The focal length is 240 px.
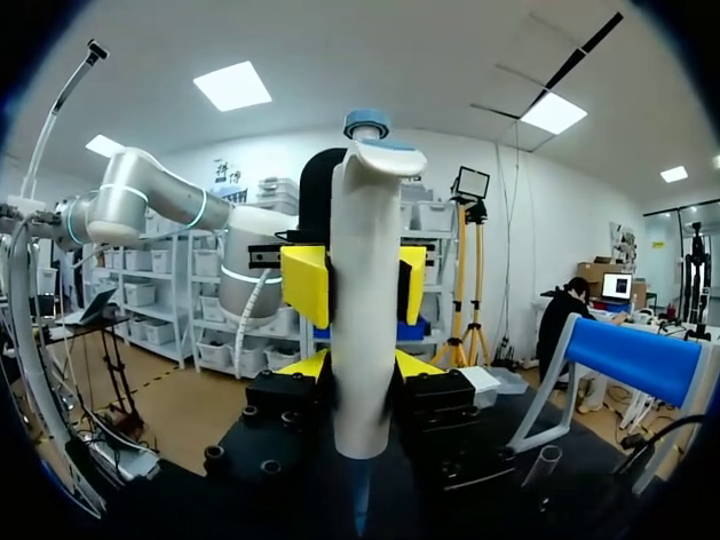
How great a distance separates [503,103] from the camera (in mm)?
1557

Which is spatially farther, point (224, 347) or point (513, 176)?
point (513, 176)

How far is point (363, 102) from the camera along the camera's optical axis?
6.174ft

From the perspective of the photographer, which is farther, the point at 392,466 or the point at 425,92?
the point at 425,92

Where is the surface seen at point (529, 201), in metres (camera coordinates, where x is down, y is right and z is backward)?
(-0.810, 2.038, -2.303)

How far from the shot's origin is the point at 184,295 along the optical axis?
2180 mm

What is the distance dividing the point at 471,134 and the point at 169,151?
13.136ft

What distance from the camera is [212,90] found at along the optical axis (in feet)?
4.572

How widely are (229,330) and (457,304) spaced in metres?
1.880

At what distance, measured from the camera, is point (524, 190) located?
230.4 centimetres

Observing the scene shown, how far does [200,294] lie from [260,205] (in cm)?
134.5

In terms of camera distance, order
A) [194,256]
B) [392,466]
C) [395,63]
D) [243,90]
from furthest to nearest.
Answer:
[194,256] → [243,90] → [395,63] → [392,466]

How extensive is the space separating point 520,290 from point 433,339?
136.8 centimetres

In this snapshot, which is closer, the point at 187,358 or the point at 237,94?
the point at 237,94

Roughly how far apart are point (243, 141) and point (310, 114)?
937 mm

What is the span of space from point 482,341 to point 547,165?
2537 millimetres

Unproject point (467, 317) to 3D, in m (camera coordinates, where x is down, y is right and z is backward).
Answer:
(0.490, 1.099, -2.271)

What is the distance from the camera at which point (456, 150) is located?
2313 millimetres

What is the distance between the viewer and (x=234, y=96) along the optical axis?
1566mm

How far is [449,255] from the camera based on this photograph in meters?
2.179

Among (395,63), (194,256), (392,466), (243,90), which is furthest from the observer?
(194,256)

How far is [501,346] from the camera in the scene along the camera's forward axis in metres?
2.222

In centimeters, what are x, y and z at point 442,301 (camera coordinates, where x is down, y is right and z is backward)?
(30.4, 78.9, -221.4)
